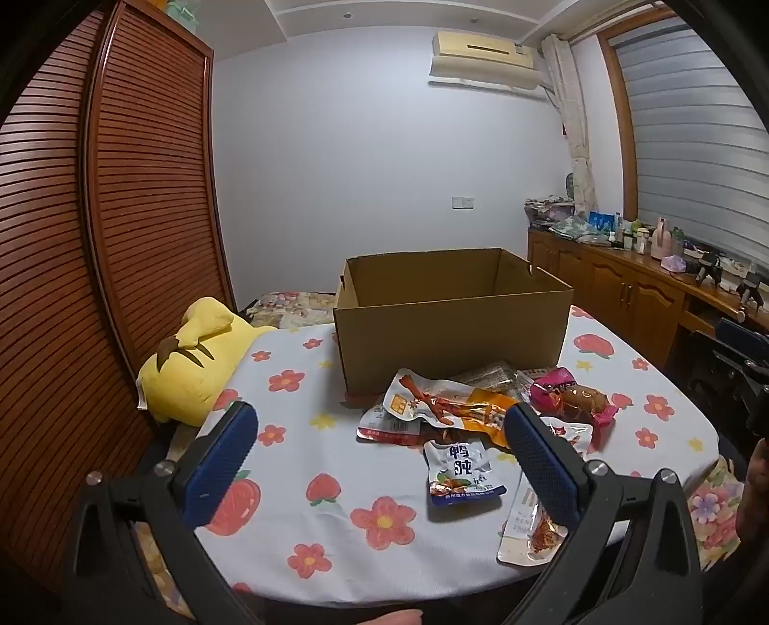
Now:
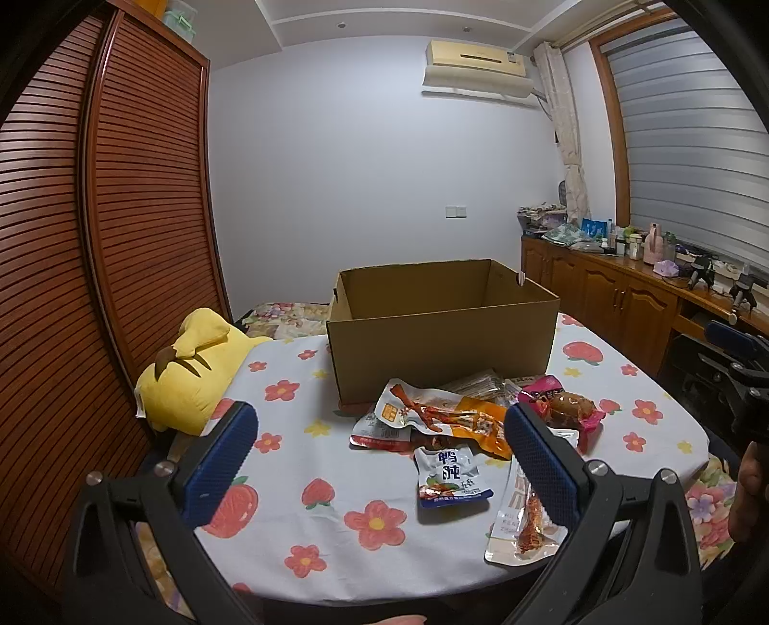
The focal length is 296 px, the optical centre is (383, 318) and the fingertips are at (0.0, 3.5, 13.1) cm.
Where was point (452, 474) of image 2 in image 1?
[463, 469]
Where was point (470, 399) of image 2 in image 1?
[482, 391]
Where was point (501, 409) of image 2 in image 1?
[512, 402]
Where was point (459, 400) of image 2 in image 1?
[471, 392]
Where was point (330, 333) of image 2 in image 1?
[337, 321]
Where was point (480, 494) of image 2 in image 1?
[493, 490]
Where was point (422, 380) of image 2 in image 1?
[432, 370]
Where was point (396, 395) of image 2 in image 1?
[405, 386]
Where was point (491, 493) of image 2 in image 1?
[504, 490]
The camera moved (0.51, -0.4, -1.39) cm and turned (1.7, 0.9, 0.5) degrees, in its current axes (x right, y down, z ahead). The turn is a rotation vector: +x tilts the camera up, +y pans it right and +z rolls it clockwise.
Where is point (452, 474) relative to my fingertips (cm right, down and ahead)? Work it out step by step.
Same point in image 1: (463, 469)
Lens distortion: too large to triangulate
Depth by eye ≈ 24.4 cm
Right of the camera ≈ 6.5 cm
Down from the camera ≈ 14.7 cm
From the fingertips = (right, down, depth) - fingertips = (6.5, 14.7, 24.4) - (0.0, 3.5, 13.1) = (6.5, 11.2, 11.3) cm
Between the fingers? no
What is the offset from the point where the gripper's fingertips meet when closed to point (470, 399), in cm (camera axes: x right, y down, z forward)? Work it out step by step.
Same point in image 1: (482, 391)
Lens distortion: small
Corrected for the turn = (482, 391) rotated by (-1.7, -0.9, -0.5) degrees = (478, 399)
Shift in x = 478 - 470 = 8 px, too small to triangulate
Depth by eye ≈ 32.1 cm
Right of the camera ≈ 10.1 cm
Down from the camera ≈ 9.4 cm
From the fingertips = (right, down, depth) - fingertips = (10.1, 9.4, 32.1) - (0.0, 3.5, 13.1) = (10.1, 5.9, 19.0) cm
Between the fingers? no
